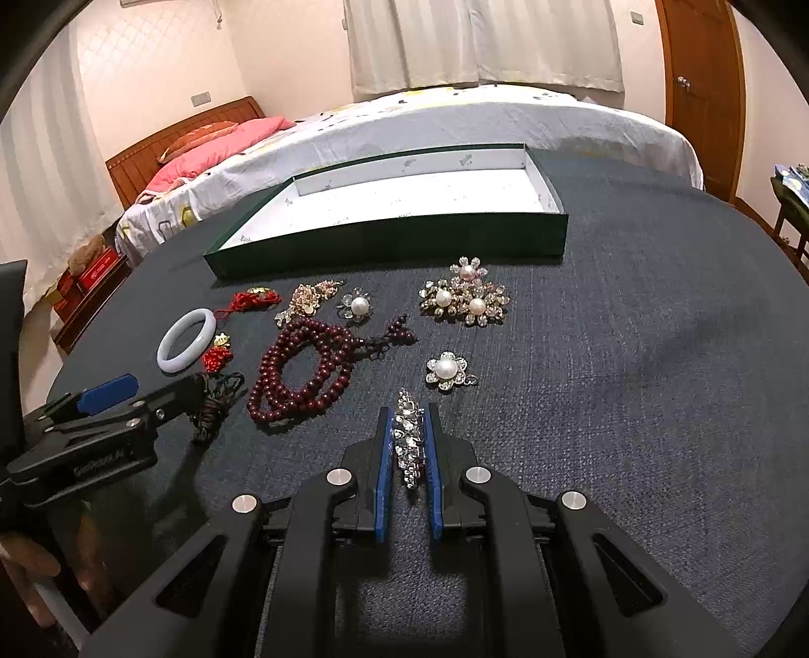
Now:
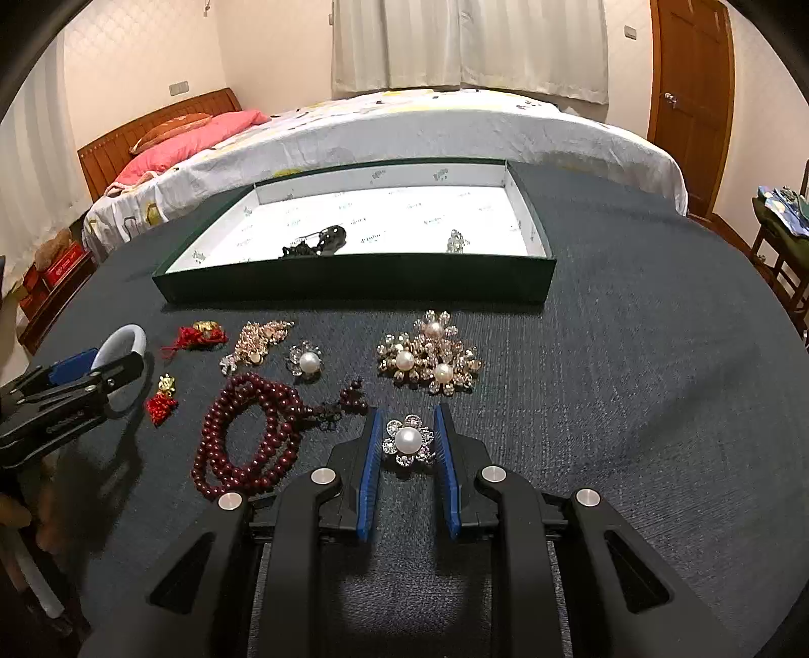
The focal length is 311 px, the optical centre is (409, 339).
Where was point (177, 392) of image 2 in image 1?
[232, 346]
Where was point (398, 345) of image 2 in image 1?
[437, 287]
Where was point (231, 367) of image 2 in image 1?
[286, 320]
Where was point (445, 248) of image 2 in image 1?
hidden
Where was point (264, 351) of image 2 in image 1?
[317, 304]
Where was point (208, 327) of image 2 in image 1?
[262, 290]
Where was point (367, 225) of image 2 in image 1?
[402, 204]
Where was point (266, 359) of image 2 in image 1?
[318, 311]
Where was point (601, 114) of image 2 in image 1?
[618, 102]
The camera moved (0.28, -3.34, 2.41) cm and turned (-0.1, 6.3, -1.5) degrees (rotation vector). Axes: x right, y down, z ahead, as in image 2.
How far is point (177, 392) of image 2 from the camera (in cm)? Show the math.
In image 1: (232, 346)
Lens distortion: too large to triangulate
Depth by eye: about 16.1 cm
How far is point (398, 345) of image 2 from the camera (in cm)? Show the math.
In image 1: (437, 287)
Lens distortion: small
Corrected for the turn = (437, 287) rotated by (0.1, -6.3, 1.5) degrees = (404, 287)
Shift in y = 287 - 345 = -58 px
Pixels from centre = 287 - 339 = -52 px
Depth = (focal length * move down - pixels from centre * move ahead) / shift = (311 * (-3.34) - (-52) * 2.41) / (-58) = (-1038.74 - (-125.32)) / (-58) = -913.42 / (-58) = 15.7 cm
